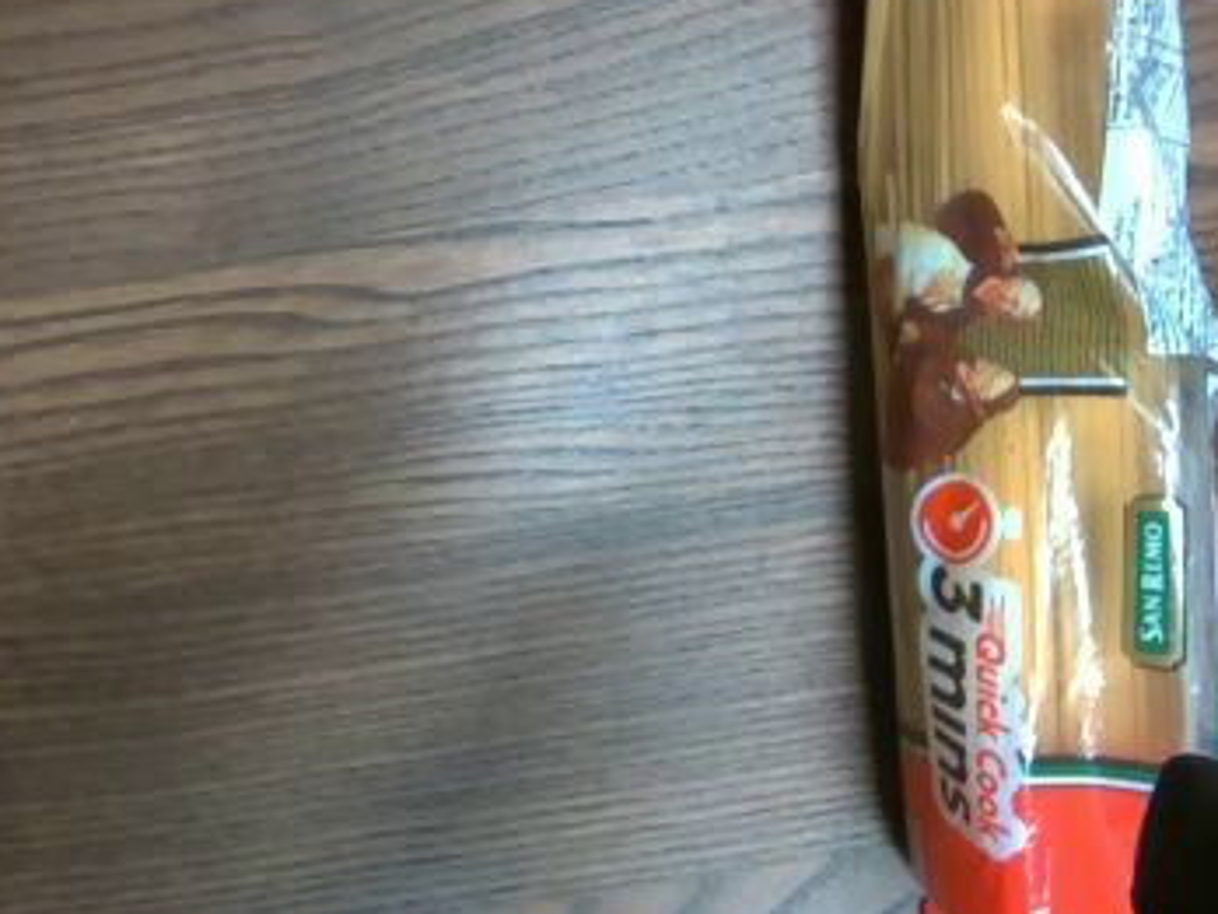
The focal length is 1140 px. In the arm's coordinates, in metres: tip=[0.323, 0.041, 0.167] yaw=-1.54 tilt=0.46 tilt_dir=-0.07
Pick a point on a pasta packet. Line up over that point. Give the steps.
Pasta packet: pixel (1041, 379)
Spot straight below the gripper: (480, 563)
Offset right in the picture ≈ 0.109 m
Offset up in the picture ≈ 0.042 m
Picture right, in the arm's axes = (cos(yaw), sin(yaw)) = (cos(-1.54), sin(-1.54)) = (0.031, -1.000)
Picture up, in the arm's axes = (-sin(yaw), cos(yaw)) = (1.000, 0.031)
Move = offset right · picture right + offset up · picture up = 0.109 · (0.031, -1.000) + 0.042 · (1.000, 0.031) = (0.045, -0.108) m
New position = tip + move = (0.323, 0.041) + (0.045, -0.108) = (0.368, -0.067) m
Length of the move = √(0.045² + (-0.108)²) = 0.117 m
Lined up before moving (within 0.02 m)? 0.117 ≥ 0.02, so no
